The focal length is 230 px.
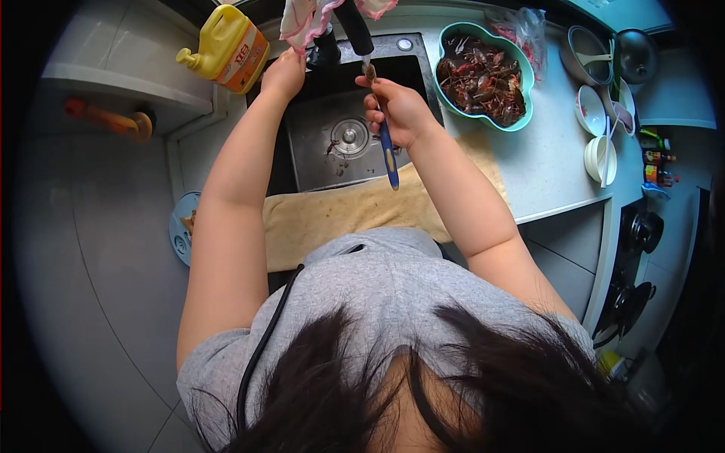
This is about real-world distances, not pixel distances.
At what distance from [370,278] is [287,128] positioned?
0.621 metres

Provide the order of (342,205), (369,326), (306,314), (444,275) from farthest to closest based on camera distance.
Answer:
(342,205) > (444,275) > (306,314) > (369,326)

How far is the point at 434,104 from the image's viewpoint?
0.483 metres

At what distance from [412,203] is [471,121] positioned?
23.8 cm

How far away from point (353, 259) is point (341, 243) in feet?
0.388

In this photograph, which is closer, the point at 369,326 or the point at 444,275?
the point at 369,326

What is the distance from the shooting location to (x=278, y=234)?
0.526 m

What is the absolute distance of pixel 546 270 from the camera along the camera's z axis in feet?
4.296

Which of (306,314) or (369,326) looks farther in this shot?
(306,314)

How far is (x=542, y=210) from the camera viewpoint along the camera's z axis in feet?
1.722

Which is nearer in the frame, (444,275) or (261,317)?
(261,317)

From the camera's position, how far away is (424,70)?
1.526 feet

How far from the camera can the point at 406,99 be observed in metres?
0.256

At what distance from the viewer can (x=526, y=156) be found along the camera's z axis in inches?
19.50

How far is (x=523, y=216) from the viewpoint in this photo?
524 mm

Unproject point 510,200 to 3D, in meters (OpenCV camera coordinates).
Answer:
(0.356, -0.041, 0.519)

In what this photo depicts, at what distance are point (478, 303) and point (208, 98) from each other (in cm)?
65.3

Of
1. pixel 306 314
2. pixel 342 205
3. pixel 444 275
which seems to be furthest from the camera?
pixel 342 205

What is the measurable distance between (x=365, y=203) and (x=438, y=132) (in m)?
0.274

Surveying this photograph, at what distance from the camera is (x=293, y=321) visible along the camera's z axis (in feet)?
0.570

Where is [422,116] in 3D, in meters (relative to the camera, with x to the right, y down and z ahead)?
(0.063, -0.121, 0.261)

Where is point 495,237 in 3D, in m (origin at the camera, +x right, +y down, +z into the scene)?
(0.162, 0.028, 0.272)

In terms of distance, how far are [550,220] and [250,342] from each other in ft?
8.496
